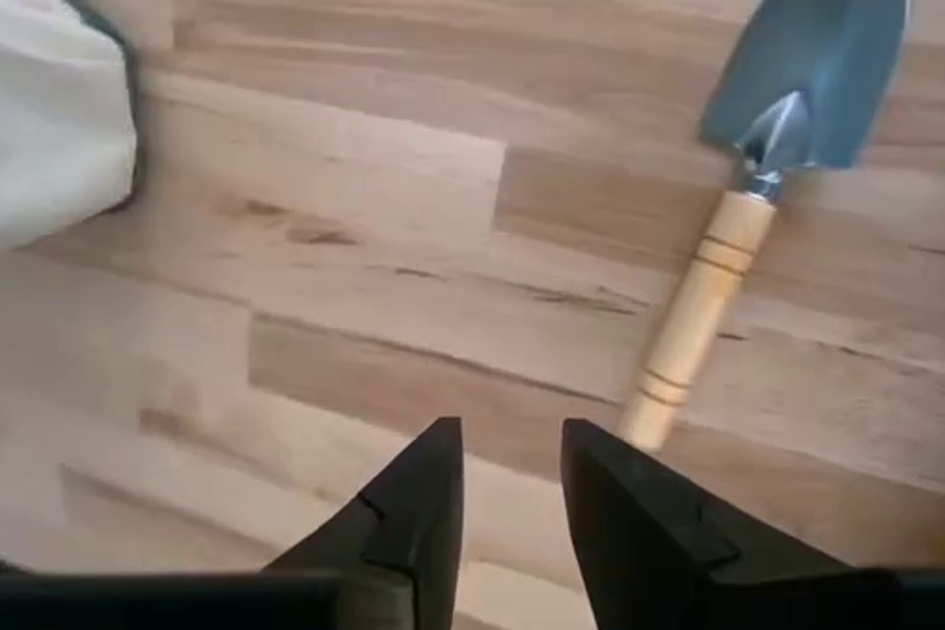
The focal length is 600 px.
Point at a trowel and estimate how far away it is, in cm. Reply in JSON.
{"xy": [794, 103], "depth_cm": 18.5}
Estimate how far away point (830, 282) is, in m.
0.203
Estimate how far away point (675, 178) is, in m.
0.206
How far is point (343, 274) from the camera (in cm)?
25.4
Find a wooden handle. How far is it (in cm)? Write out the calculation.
Pixel: (740, 222)
Opposite edges: (670, 308), (717, 331)
Span in pixels = √((717 − 670)² + (331 − 308)²) = 52 px
True span ≈ 1.7 cm
Distance from the camera = focal length × true span ÷ span in pixels = 600 × 1.7 ÷ 52 = 19.6 cm
